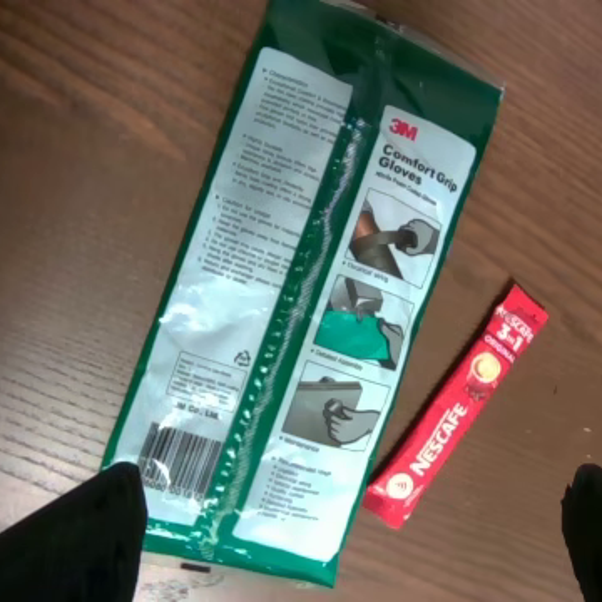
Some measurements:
- In a copy of this image mirrored top-to-bottom, is the green packet at pixel (x=355, y=134) to the left or right of the barcode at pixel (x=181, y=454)?
- Right.
- If the green packet at pixel (x=355, y=134) and the barcode were accidentally swapped, on which side of the green packet at pixel (x=355, y=134) would the barcode then be, right or left?
- Right.
- Moving your eyes downward from the top of the picture, which do you hit first: the barcode or the green packet at pixel (x=355, y=134)?
- The green packet.
